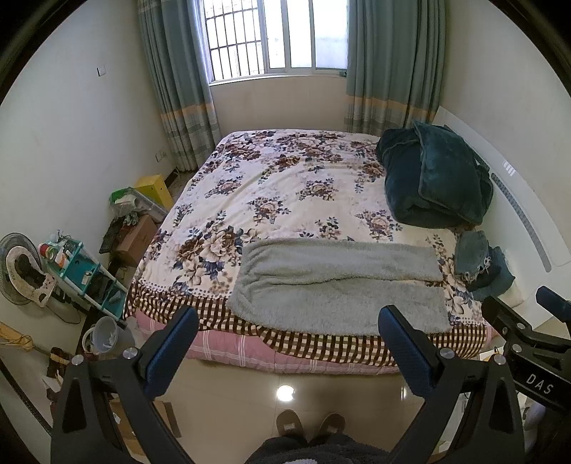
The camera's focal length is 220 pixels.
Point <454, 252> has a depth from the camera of 96.9 centimetres.
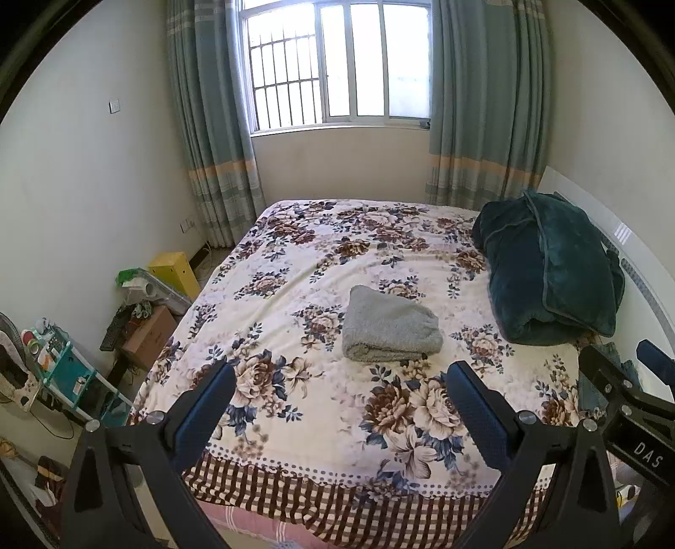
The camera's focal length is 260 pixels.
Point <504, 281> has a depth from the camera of 87.4 centimetres.
